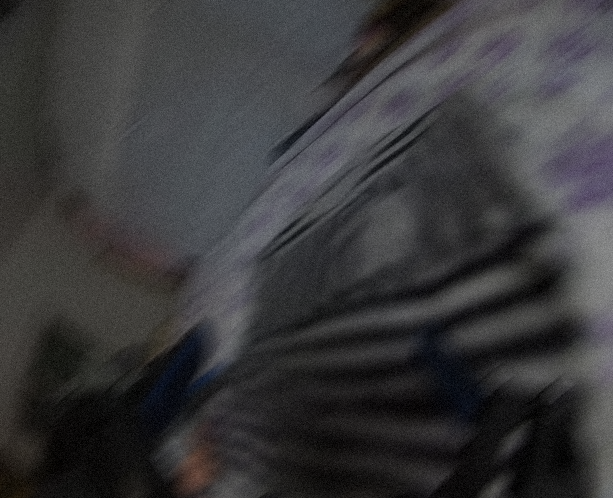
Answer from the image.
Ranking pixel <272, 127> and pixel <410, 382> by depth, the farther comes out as pixel <272, 127>.
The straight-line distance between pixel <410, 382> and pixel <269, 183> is 62 cm.
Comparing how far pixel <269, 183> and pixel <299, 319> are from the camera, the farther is pixel <269, 183>.
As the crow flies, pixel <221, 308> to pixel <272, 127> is 50 cm.
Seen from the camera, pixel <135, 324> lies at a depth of 153 cm.
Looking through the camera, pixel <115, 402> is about 5 cm away.
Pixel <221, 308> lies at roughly 58 cm from the camera.
